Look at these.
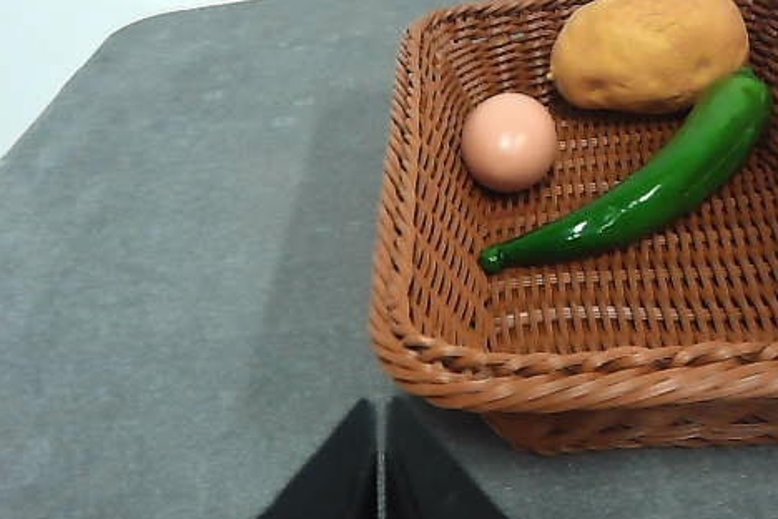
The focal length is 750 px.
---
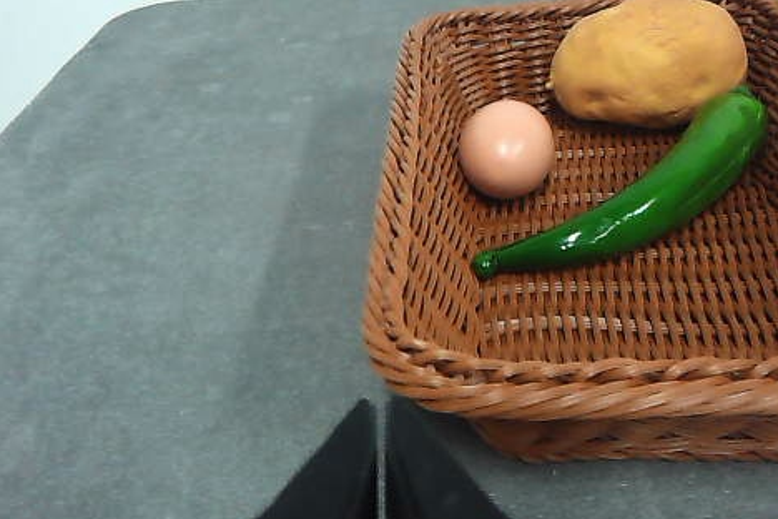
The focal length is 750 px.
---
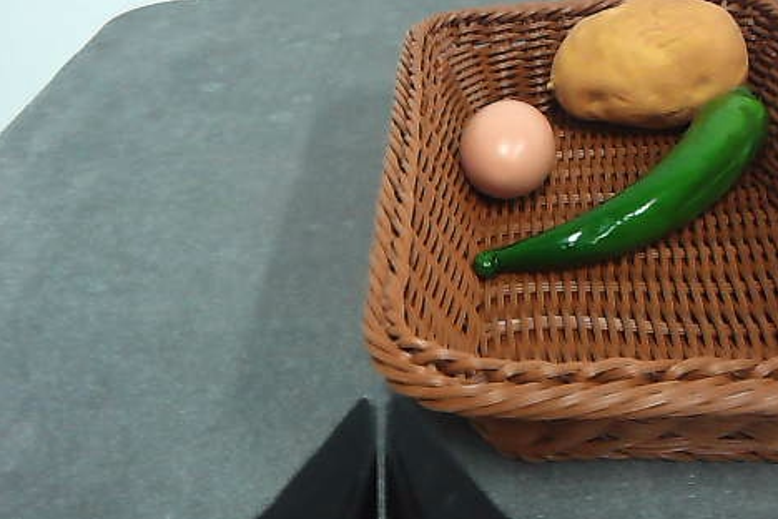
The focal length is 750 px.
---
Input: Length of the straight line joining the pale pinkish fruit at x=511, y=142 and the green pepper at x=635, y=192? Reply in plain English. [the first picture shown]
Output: Straight-line distance, the pale pinkish fruit at x=511, y=142 to the green pepper at x=635, y=192: 5.8 cm.
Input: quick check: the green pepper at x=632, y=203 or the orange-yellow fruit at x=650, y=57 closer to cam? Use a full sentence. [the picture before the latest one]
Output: Measured from the camera, the closer of the green pepper at x=632, y=203 and the orange-yellow fruit at x=650, y=57 is the green pepper.
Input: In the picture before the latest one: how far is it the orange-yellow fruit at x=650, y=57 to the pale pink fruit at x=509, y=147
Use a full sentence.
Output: As the crow flies, the orange-yellow fruit at x=650, y=57 to the pale pink fruit at x=509, y=147 is 8.7 cm.
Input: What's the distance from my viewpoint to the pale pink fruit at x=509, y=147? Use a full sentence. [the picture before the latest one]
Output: The scene depth at the pale pink fruit at x=509, y=147 is 33.0 cm.
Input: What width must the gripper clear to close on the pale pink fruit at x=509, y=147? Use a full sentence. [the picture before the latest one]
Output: From the image, the width of the pale pink fruit at x=509, y=147 is estimated at 4.2 cm.
